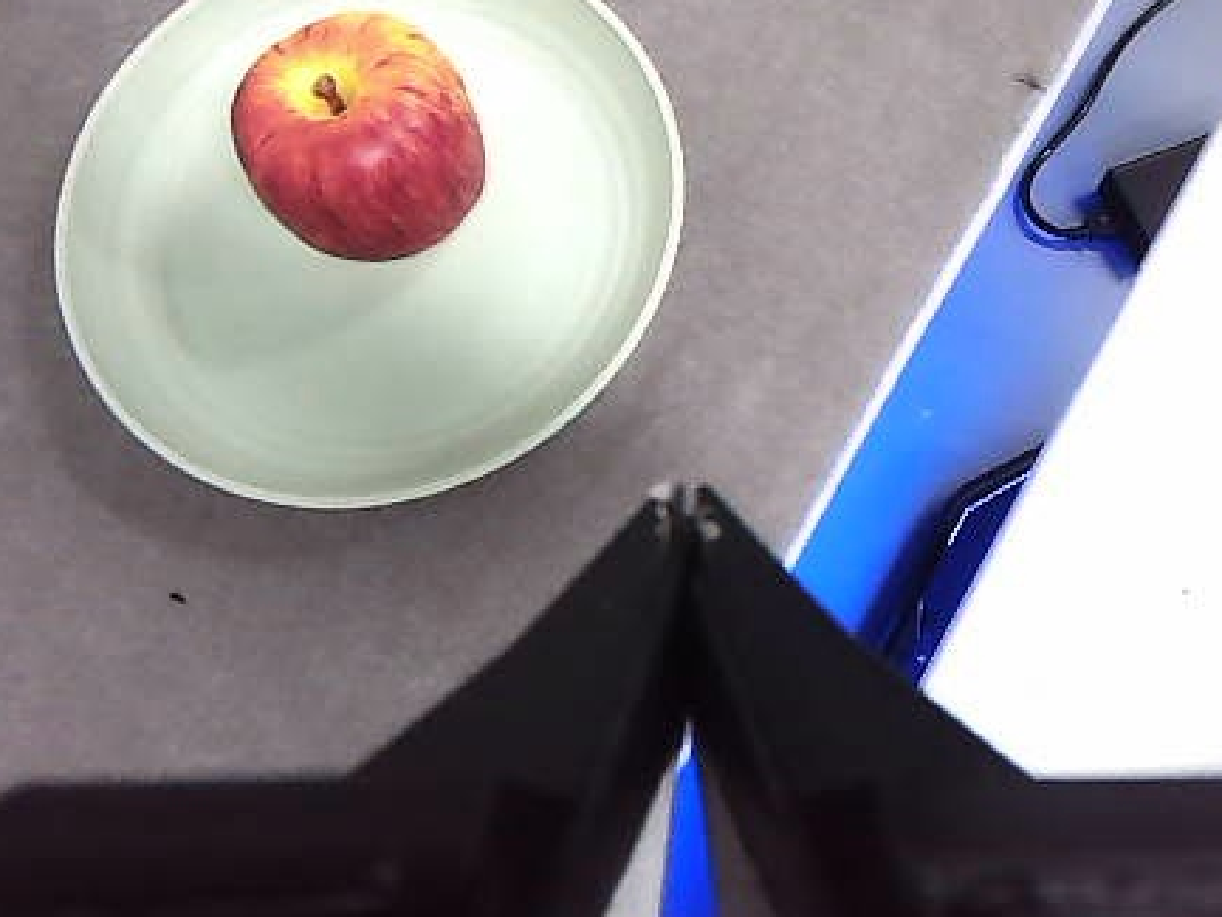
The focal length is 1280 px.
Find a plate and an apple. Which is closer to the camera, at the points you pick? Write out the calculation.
Plate: at (520, 331), depth ≈ 41.4 cm
Apple: at (359, 131), depth ≈ 37.3 cm
Depths: 37.3 < 41.4
Closer to the camera: apple
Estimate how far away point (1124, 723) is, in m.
0.362
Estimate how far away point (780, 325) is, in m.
0.416
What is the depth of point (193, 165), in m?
0.439
